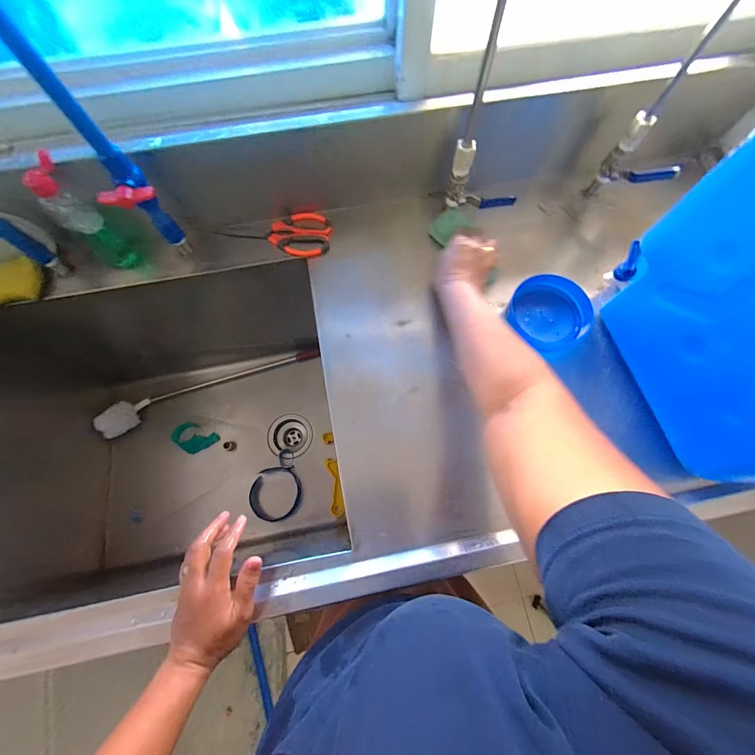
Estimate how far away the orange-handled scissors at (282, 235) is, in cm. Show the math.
Edge pixels: (215, 233), (332, 233)
Real size across the view ≈ 20.2 cm
Size in pixels = 332 - 215 = 117 px
Focal length ≈ 330 px
Depth = focal length × real size / size in pixels = 330 × 20.2 / 117 = 57.0 cm
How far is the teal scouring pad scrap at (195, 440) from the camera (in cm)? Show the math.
Edge pixels: (174, 429), (211, 447)
Real size across the view ≈ 10.6 cm
Size in pixels = √((211 - 174)² + (447 - 429)²) = 41 px
Depth = focal length × real size / size in pixels = 330 × 10.6 / 41 = 85.3 cm
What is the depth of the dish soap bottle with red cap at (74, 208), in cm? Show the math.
Edge pixels: (37, 153), (143, 264)
Real size across the view ≈ 22.8 cm
Size in pixels = √((143 - 37)² + (264 - 153)²) = 153 px
Depth = focal length × real size / size in pixels = 330 × 22.8 / 153 = 49.2 cm
